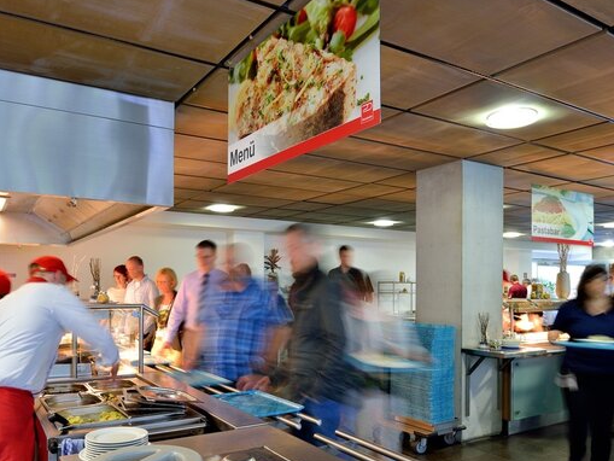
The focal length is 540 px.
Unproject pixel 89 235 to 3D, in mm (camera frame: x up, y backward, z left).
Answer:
(-50, -4951, 2017)

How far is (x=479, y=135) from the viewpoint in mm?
4071

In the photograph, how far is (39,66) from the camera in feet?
8.67

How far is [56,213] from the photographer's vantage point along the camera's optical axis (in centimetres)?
478

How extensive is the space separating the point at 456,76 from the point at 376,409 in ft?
6.30

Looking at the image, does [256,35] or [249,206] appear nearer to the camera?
[256,35]

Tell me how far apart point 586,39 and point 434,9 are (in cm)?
78

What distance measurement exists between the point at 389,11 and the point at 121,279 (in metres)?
5.40

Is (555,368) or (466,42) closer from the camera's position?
(466,42)

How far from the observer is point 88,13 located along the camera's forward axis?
83.8 inches

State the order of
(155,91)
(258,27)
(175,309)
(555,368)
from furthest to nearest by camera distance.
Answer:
(555,368) > (175,309) > (155,91) > (258,27)

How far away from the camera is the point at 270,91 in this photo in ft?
6.99

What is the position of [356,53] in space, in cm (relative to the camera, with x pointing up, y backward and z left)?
(55, -165, -15)

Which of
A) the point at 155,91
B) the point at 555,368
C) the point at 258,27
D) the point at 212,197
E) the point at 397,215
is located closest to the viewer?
the point at 258,27

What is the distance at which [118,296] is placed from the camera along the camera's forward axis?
6465 mm

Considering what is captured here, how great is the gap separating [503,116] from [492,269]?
6.86 feet

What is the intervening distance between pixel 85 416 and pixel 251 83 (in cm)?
157

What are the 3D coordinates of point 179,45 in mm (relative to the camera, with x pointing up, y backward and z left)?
(849, -2441, 587)

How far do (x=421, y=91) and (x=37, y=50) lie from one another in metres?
2.00

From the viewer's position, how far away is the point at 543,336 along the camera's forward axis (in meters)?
6.76

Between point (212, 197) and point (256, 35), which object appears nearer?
point (256, 35)

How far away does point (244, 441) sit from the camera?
5.76 ft

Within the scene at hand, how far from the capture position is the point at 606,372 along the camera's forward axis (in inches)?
130
